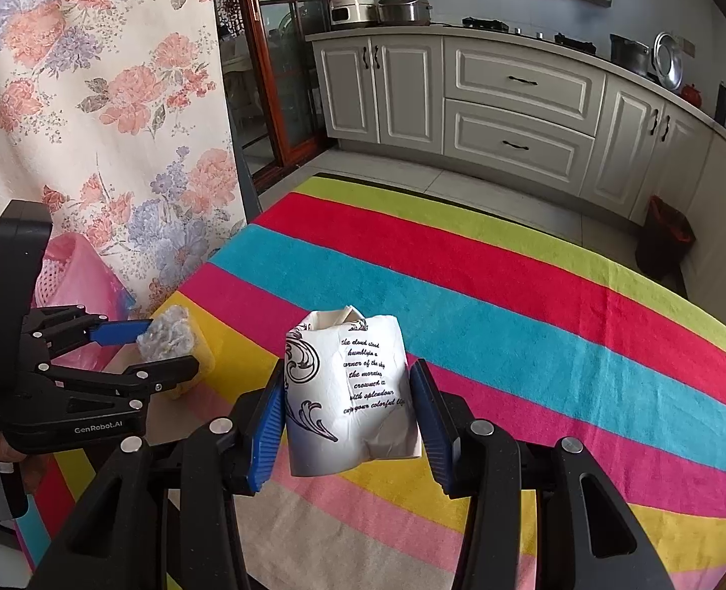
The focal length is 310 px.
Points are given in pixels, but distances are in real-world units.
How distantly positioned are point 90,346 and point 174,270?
0.992 feet

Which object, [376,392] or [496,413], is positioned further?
[496,413]

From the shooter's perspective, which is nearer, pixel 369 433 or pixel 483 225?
pixel 369 433

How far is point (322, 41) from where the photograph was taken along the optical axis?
50.08 inches

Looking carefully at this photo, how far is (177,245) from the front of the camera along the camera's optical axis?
48.5 centimetres

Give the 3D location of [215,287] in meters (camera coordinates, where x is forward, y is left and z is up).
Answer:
(0.260, 0.134, 0.006)

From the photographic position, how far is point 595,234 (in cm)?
116.9

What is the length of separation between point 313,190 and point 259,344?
0.210 metres

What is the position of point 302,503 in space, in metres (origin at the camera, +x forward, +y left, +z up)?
(0.142, 0.032, -0.116)

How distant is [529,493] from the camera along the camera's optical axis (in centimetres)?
13.0

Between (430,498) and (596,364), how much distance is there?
149 millimetres

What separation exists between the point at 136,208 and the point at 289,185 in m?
1.324

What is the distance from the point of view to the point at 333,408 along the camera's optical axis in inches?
3.82

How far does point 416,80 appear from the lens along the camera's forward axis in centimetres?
123.4

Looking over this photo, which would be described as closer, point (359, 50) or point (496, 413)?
point (496, 413)

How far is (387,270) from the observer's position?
0.253m

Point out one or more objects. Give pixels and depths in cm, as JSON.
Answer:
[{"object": "crumpled paper cup", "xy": [346, 393], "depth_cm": 10.0}]

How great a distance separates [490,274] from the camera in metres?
0.240
